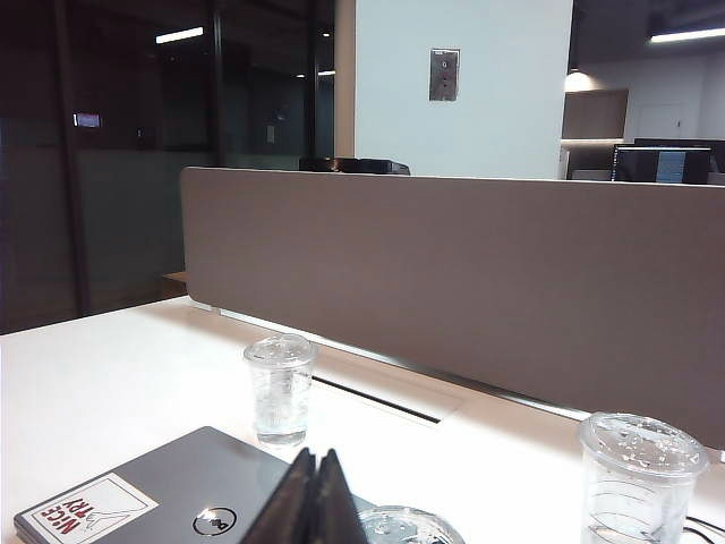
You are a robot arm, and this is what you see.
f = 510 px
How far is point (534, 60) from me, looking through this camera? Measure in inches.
Its depth is about 94.5 in.
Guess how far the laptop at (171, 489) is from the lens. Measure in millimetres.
About 549 mm from the camera.
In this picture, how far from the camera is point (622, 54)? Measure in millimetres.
About 4407 mm from the camera.
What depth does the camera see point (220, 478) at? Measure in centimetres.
I'd estimate 56.6 cm.
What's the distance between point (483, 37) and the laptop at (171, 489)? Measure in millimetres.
~2339 mm
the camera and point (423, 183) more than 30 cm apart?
yes
